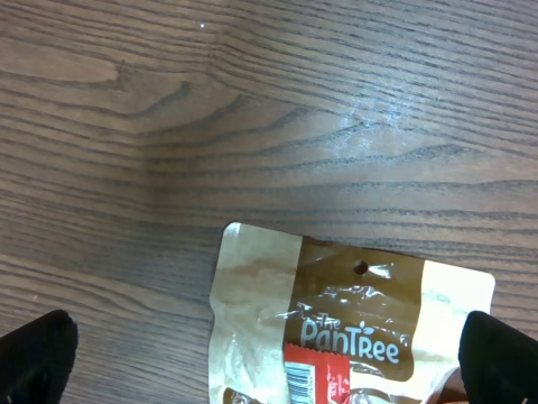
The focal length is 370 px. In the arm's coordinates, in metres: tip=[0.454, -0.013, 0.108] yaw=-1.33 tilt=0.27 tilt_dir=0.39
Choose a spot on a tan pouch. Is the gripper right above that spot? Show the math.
Tan pouch: pixel (369, 304)
Where the gripper would land: (269, 227)
Gap right in the image ~ 0.054 m
Gap up in the image ~ -0.038 m
Image right, in the arm's axes = (cos(yaw), sin(yaw)) = (cos(-1.33), sin(-1.33)) = (0.238, -0.971)
Image up, in the arm's axes = (-sin(yaw), cos(yaw)) = (0.971, 0.238)
Move = gap right * image right + gap up * image up = 0.054 * (0.238, -0.971) + (-0.038) * (0.971, 0.238) = (-0.024, -0.061) m
Target = tip + move = (0.454, -0.013) + (-0.024, -0.061) = (0.430, -0.074) m
Distance to move = sqrt((-0.024)**2 + (-0.061)**2) = 0.066 m
Lined up (within 0.02 m)? 0.066 >= 0.02, so no
